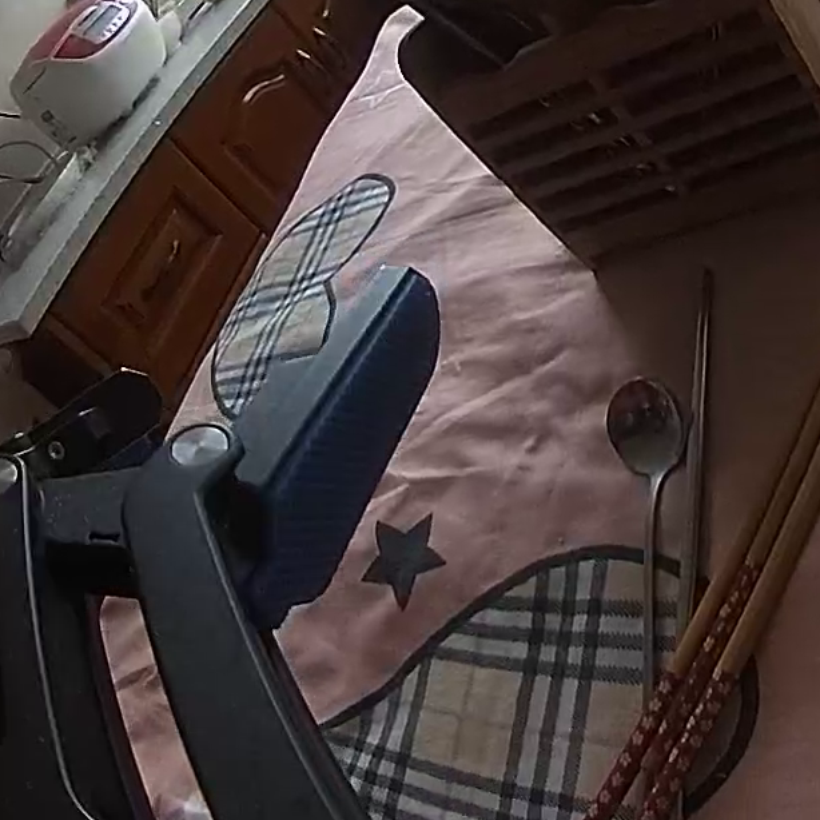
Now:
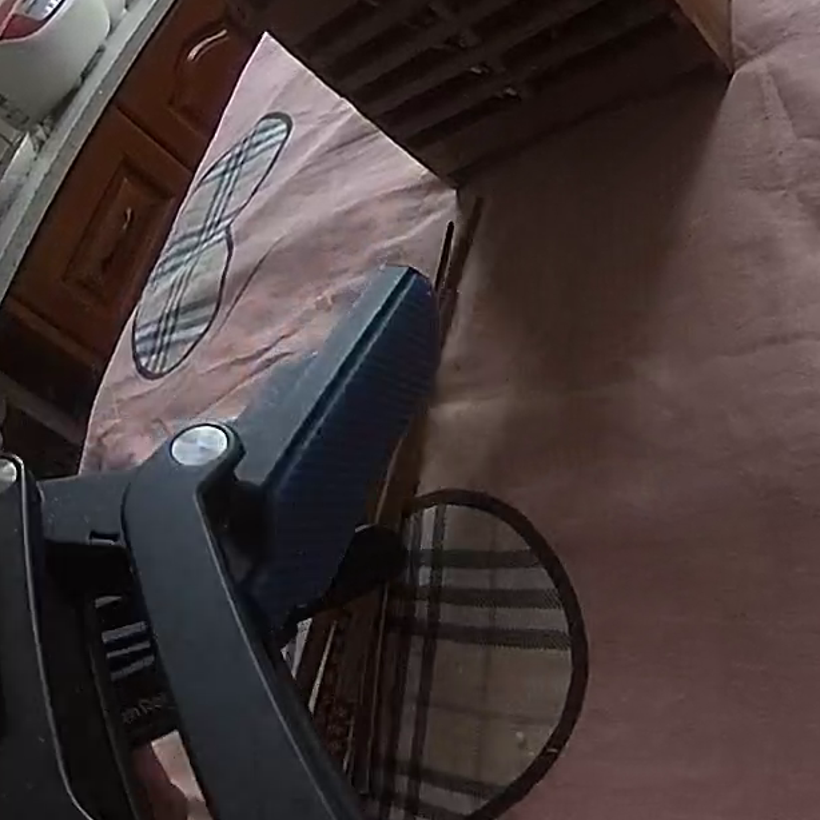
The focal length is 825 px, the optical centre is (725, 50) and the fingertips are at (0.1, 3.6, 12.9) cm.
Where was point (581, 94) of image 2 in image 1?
[734, 195]
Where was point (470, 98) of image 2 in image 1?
[628, 192]
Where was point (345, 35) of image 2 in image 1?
[515, 126]
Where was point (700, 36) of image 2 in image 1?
out of view
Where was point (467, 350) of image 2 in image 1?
[618, 420]
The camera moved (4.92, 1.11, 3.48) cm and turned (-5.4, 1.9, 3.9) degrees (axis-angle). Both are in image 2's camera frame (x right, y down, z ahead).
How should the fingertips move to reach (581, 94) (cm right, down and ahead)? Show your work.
Match in image 1: (734, 195)
Lens distortion: small
Corrected for the turn = (734, 195) rotated by (5.4, -1.9, -3.9) degrees = (714, 116)
Parallax in x = 714 − 581 = 133 px
Pixels from centre = 714 − 725 = -11 px
Depth = (focal length × move right − pixels from centre × move ahead) ÷ parallax = (825 × 4.92 − (-11) × 3.48) ÷ 133 = (4059 − (-38.28)) ÷ 133 = 4097.28 ÷ 133 = 30.8 cm
Right of the camera = (x − centre x) × depth ÷ focal length = (581 − 725) × 30.8 ÷ 825 = -5.4 cm
Down from the camera = (y − centre y) × depth ÷ focal length = (94 − 50) × 30.8 ÷ 825 = 1.6 cm
From the fingertips = (right, down, depth) − fingertips = (-5.4, 1.6, 30.8) − (0.1, 3.6, 12.9) = (-5.5, -2.0, 17.9) cm
Would closing now pinch that exact spot? no
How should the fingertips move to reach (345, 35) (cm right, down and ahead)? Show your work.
Match in image 1: (515, 126)
Lens distortion: too large to triangulate
Depth by eye ≈ 28.1 cm
Right of the camera ≈ -14.0 cm
Down from the camera ≈ -0.6 cm
From the fingertips = (right, down, depth) − fingertips = (-14.0, -0.6, 28.1) − (0.1, 3.6, 12.9) = (-14.1, -4.2, 15.2) cm
Would closing now pinch that exact spot? no
